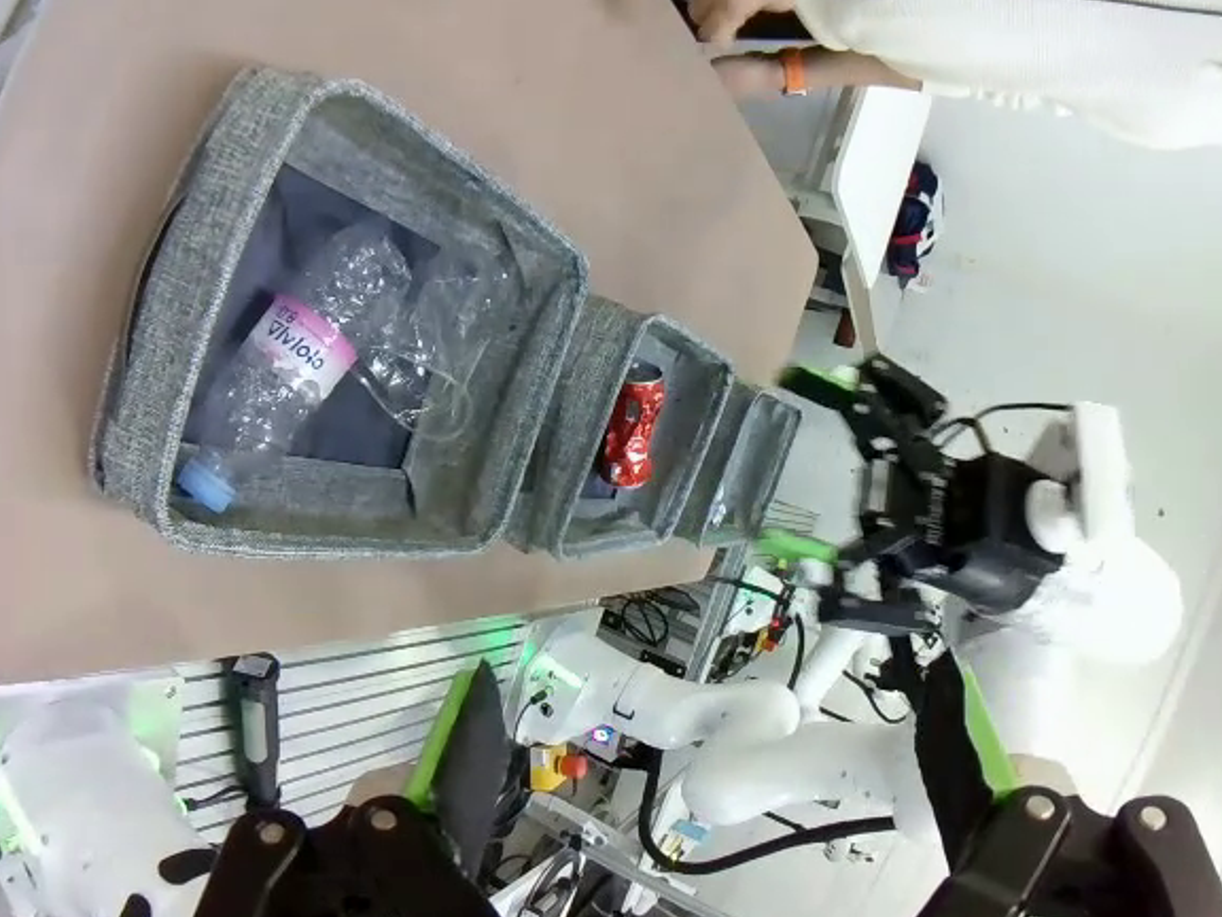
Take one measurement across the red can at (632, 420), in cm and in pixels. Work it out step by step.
Physical size ~ 12.8 cm
Edge pixels: (621, 488), (642, 364)
Size in the image = sqrt((642 - 621)**2 + (488 - 364)**2) = 126 px
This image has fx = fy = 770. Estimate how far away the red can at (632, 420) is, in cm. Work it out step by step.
Distance = focal length * physical size / size in the image = 770 * 12.8 / 126 = 78.2 cm
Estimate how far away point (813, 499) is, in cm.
384.8
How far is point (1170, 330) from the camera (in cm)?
319.4
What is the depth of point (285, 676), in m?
0.67
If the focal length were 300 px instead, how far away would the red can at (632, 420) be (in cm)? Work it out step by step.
Distance = focal length * physical size / size in the image = 300 * 12.8 / 126 = 30.5 cm
